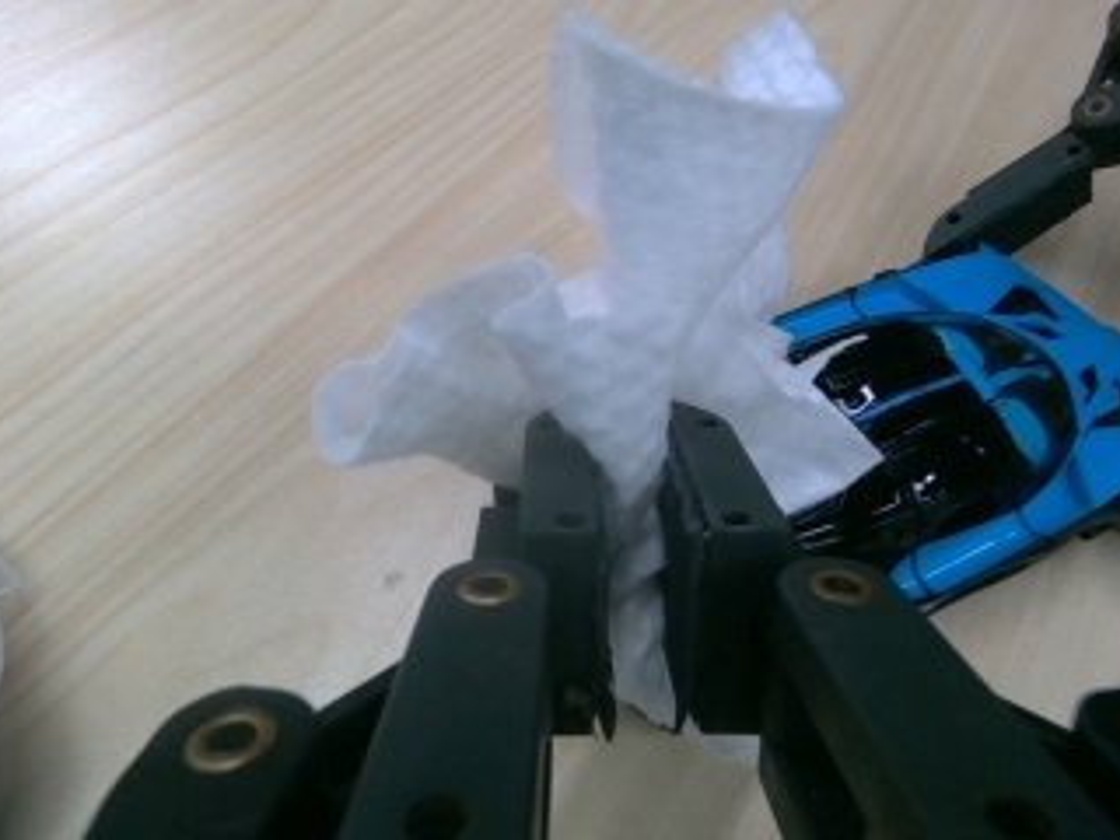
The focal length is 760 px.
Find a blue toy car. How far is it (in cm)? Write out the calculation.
Position in the image: (999, 397)
Edges: (900, 274), (1021, 564)
Apparent size = √((1021 - 900)² + (564 - 274)²) = 314 px
Physical size ≈ 6.4 cm
Depth = focal length · physical size / apparent size = 760 · 6.4 / 314 = 15.5 cm
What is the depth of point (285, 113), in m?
0.21
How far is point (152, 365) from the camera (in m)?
0.16
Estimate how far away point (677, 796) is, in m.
0.13
